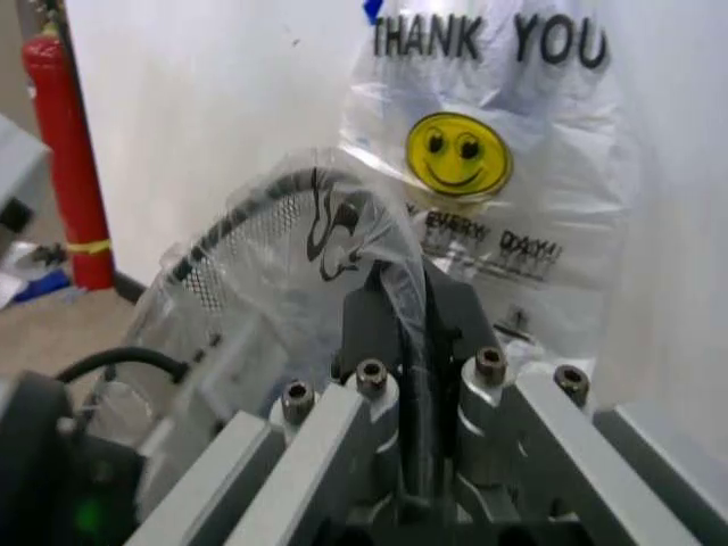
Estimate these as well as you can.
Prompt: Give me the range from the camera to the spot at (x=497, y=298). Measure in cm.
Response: 38.8 centimetres

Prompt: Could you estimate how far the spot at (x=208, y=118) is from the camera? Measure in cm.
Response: 59.2 centimetres

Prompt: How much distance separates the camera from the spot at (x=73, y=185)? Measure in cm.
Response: 80.6 centimetres

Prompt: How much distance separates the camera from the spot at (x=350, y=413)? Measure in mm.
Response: 73 millimetres

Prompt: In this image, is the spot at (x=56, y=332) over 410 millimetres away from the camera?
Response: Yes

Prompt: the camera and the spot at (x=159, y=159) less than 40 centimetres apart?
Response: No

